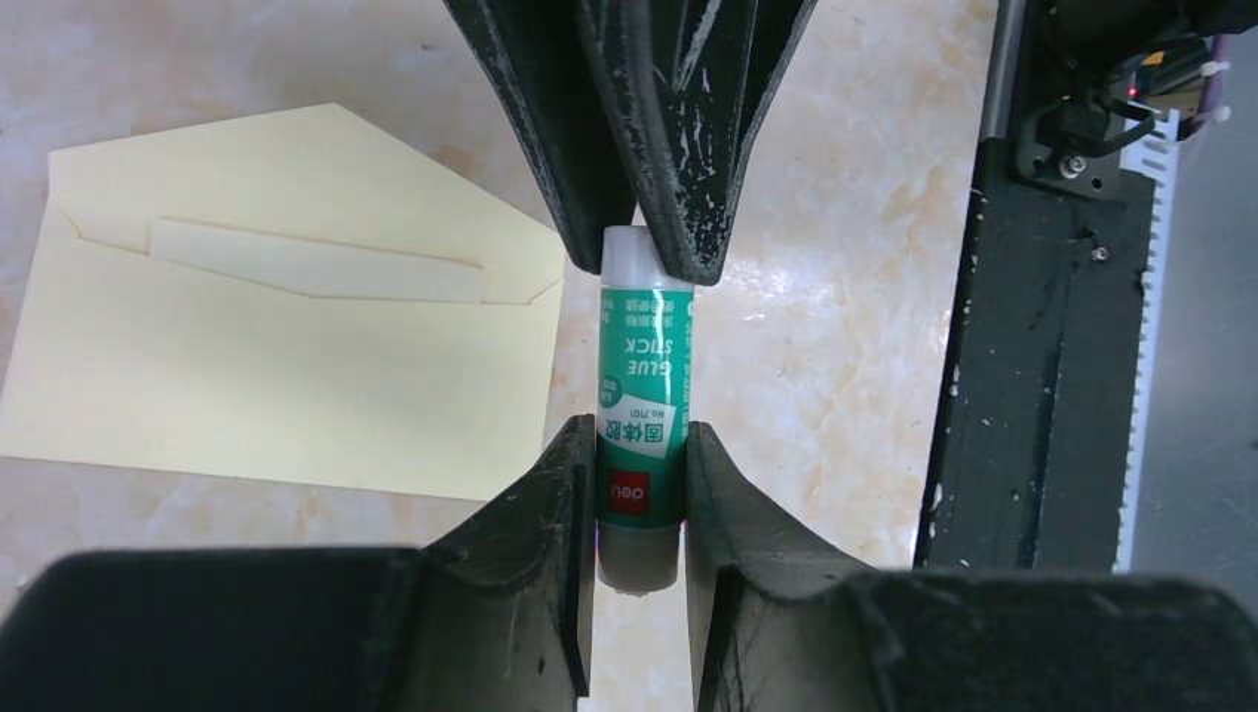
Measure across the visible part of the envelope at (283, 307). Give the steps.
True size ~ 16.9 cm
Edge pixels: (268, 478), (302, 109)
Size in pixels = sqrt((302 - 268)**2 + (478 - 109)**2) = 371 px
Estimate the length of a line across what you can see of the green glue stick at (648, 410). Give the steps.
True size ~ 1.8 cm
Edge pixels: (598, 409), (689, 412)
Size in pixels = sqrt((689 - 598)**2 + (412 - 409)**2) = 91 px
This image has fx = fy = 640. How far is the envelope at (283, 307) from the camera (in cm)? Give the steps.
Distance from the camera = focal length * true size / size in pixels = 640 * 16.9 / 371 = 29.2 cm
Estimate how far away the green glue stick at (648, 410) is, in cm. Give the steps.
Distance from the camera = focal length * true size / size in pixels = 640 * 1.8 / 91 = 12.7 cm
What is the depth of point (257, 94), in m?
0.291
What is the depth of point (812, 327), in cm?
33.8
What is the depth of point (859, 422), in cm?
33.9
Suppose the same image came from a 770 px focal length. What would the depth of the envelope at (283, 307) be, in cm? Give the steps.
Distance from the camera = focal length * true size / size in pixels = 770 * 16.9 / 371 = 35.1 cm
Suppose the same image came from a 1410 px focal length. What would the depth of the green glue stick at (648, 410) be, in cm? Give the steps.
Distance from the camera = focal length * true size / size in pixels = 1410 * 1.8 / 91 = 27.9 cm
